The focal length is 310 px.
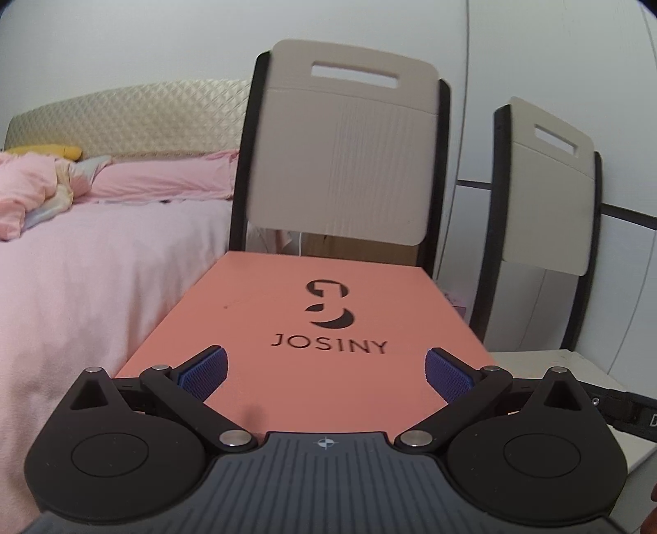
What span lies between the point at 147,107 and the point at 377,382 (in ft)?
4.554

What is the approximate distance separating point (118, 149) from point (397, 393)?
4.646 feet

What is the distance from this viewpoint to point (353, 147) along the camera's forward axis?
0.453 metres

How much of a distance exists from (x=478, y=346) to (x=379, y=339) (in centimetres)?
10.0

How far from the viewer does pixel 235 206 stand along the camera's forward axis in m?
0.455

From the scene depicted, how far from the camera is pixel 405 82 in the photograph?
0.433 metres

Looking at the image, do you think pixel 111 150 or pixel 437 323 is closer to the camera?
pixel 437 323

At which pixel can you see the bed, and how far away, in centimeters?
(82, 267), 22.3 centimeters

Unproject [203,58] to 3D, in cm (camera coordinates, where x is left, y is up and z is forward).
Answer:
(55.9, 98.5, 105.9)

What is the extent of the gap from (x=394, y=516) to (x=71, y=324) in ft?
0.757

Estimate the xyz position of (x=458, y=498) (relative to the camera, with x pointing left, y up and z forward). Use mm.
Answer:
(-23, -39, 40)

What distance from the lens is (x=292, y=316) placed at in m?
0.285

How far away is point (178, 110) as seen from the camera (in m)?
1.045

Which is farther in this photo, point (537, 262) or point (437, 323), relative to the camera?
point (537, 262)

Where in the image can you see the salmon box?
(329, 329)

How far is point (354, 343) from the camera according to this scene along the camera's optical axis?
0.255 metres

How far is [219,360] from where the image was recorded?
0.127 metres

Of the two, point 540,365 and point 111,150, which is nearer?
point 540,365

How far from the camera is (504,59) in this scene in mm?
847
